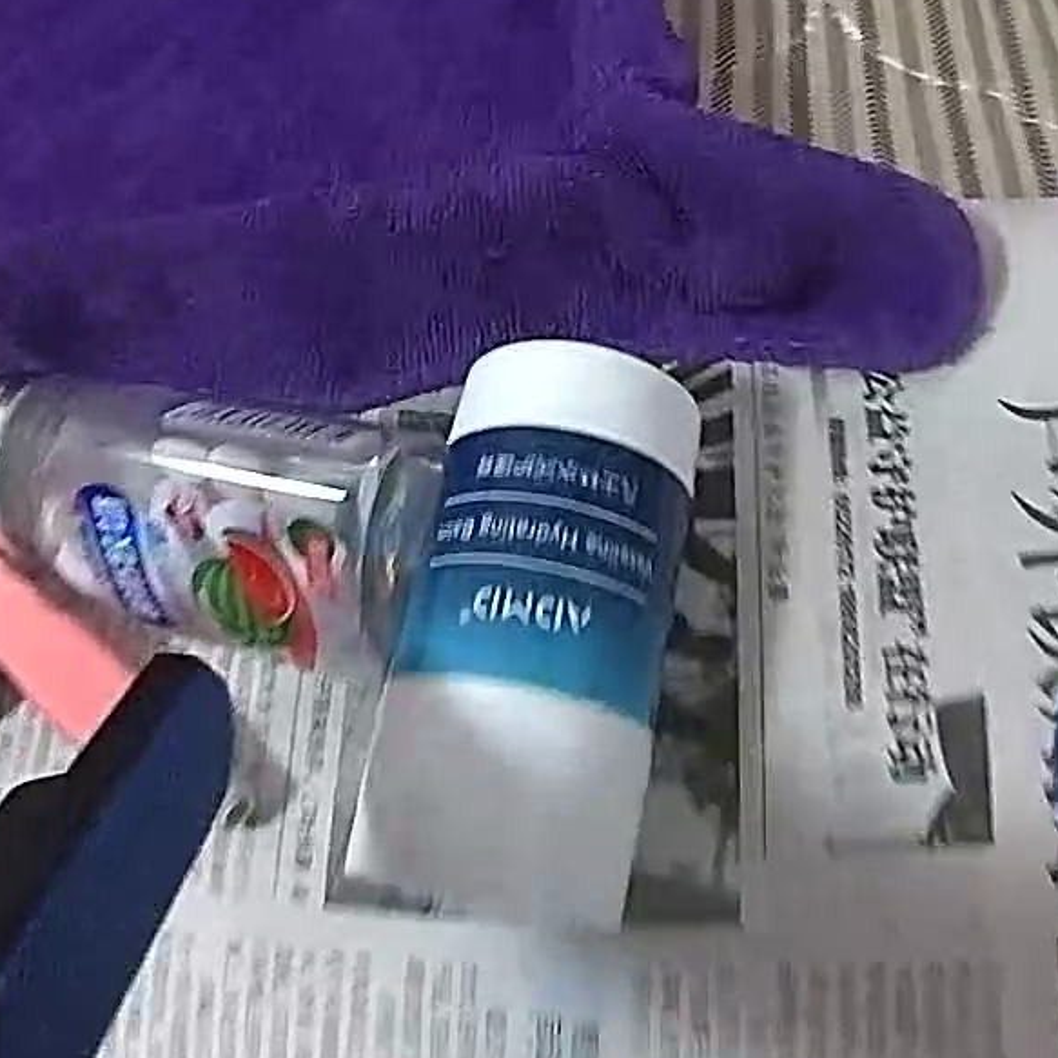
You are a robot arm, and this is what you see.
After a horizontal flip of the picture, would the blue label @ [552, 554] sit further to the left or right than the pink pen @ [29, 636]?
left
If the blue label @ [552, 554] and the pink pen @ [29, 636] were packed into a tray keeping their left-to-right order from the photo, which end would the blue label @ [552, 554] go in, left or right?
right
